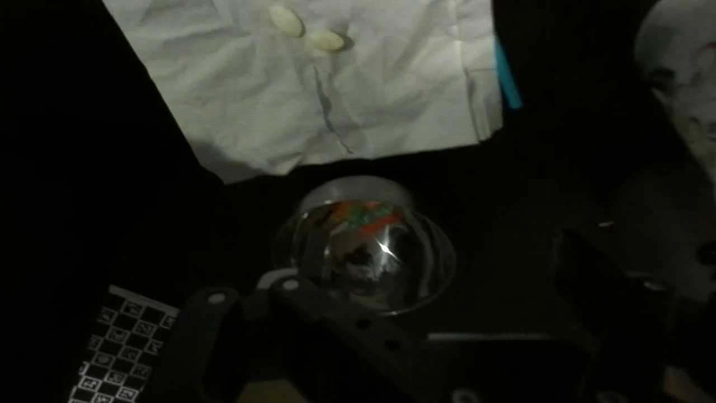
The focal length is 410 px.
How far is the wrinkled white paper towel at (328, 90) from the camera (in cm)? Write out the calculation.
Real size: about 20.8 cm
Edges: (159, 90), (499, 90)
Apparent size = 499 - 159 = 340 px
Depth = focal length * real size / apparent size = 410 * 20.8 / 340 = 25.1 cm
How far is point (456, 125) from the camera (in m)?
0.257
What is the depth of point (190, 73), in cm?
24.9
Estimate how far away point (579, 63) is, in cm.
23.5
